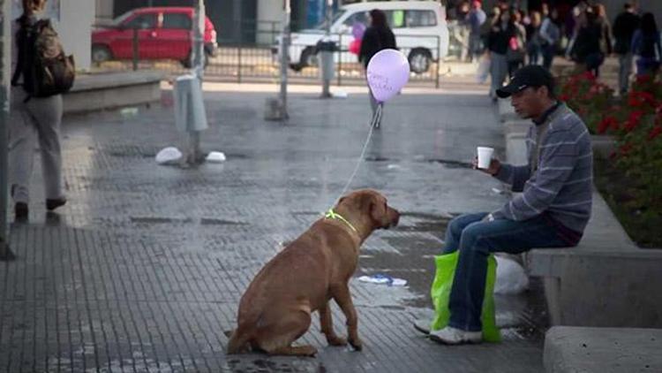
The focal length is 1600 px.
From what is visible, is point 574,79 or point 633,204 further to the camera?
point 574,79

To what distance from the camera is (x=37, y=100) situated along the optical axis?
1213 cm

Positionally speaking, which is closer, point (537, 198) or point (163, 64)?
point (537, 198)

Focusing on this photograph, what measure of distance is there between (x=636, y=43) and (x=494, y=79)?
277 centimetres

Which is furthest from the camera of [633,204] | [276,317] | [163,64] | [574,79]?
[163,64]

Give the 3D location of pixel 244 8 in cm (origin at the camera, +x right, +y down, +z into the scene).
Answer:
(-153, -316, 2838)

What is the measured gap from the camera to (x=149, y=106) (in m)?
25.5

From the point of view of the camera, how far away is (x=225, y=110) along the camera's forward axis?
25.1 metres

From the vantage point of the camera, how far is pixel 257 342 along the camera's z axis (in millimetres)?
7980

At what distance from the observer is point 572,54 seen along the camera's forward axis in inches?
1198

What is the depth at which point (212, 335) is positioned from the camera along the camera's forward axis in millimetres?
8641

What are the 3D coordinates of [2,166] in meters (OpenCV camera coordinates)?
(-2.18, -0.13, 10.60)

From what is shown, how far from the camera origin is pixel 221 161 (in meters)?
17.4

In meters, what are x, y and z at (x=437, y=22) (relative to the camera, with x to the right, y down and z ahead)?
(2.38, -3.66, 35.69)

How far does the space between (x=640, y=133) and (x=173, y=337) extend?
547 centimetres

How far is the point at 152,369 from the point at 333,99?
20.9m

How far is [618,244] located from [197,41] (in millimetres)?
8940

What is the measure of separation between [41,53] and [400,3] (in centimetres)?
2393

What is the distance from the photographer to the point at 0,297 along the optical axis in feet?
31.1

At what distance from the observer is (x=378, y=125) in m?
21.9

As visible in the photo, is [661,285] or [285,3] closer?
[661,285]

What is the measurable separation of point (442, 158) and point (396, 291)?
27.8 feet

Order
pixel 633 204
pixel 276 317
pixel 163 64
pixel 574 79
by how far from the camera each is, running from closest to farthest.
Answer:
pixel 276 317, pixel 633 204, pixel 574 79, pixel 163 64
